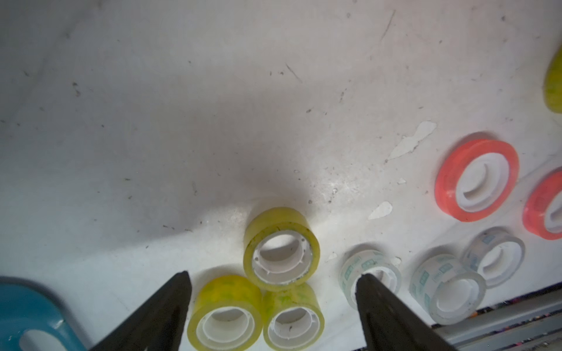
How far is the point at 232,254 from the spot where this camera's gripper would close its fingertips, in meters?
0.046

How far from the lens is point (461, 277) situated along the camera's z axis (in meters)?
0.140

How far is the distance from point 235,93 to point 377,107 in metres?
0.081

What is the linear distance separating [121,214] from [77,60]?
0.074 metres

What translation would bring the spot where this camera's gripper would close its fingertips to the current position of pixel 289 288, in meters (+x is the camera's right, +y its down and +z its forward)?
(0.008, 0.017, 0.029)

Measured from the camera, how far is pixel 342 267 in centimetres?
14.6

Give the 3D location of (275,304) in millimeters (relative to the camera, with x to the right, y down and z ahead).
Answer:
(0, 82, 132)

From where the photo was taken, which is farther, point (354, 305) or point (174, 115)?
point (354, 305)

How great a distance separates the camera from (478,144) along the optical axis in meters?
0.127

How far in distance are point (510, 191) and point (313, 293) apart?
15.3cm

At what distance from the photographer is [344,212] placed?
0.133 m

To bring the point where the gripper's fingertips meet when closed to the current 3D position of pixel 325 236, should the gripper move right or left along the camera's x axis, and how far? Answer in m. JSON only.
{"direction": "right", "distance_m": 0.034}

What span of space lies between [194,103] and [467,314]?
238 millimetres

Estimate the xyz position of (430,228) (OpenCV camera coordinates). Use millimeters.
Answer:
(115, 39, 147)

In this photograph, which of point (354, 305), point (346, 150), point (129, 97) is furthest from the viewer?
point (354, 305)

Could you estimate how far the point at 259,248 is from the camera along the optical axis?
0.383ft

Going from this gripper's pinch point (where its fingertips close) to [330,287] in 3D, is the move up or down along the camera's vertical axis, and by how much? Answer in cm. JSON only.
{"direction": "down", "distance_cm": 3.2}

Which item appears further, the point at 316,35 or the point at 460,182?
the point at 460,182

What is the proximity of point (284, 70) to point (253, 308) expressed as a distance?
13.4 cm

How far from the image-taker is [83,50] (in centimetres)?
9.0

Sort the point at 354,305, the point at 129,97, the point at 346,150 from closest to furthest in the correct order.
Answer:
the point at 129,97 → the point at 346,150 → the point at 354,305

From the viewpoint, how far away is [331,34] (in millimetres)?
101

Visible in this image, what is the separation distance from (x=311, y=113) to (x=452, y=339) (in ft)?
0.839

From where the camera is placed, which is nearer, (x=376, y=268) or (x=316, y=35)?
(x=316, y=35)

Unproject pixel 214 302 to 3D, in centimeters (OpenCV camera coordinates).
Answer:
(-3.8, 7.4, 12.1)

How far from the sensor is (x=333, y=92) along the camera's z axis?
11.0 centimetres

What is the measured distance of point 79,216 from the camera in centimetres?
11.0
